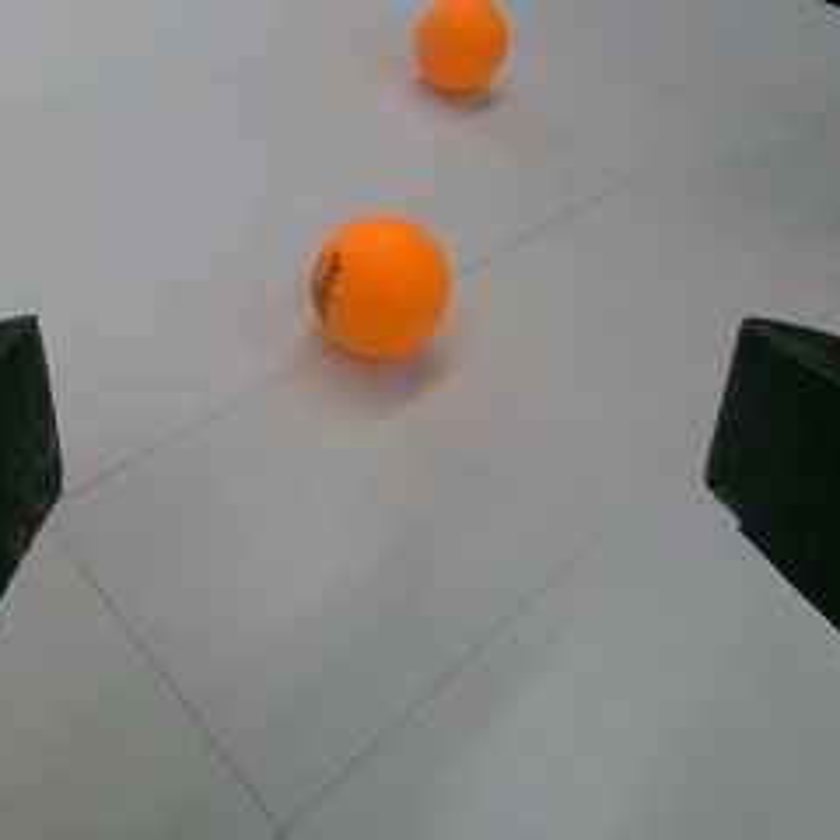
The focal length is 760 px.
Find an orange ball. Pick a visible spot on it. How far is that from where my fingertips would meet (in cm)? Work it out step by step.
Where the fingertips would meet: pixel (368, 387), depth ≈ 10.8 cm
Orange ball: pixel (379, 274), depth ≈ 20.1 cm
Forward = object depth - fingertip depth = 20.1 - 10.8 = 9.3 cm
Right of the fingertips ≈ 0.7 cm
Down from the fingertips ≈ -3.4 cm
Total distance = √(forward² + right² + down²) = √(9.3² + 0.7² + (-3.4)²) = 9.9 cm
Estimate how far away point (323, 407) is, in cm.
21.4
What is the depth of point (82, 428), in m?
0.200
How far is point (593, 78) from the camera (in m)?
0.372
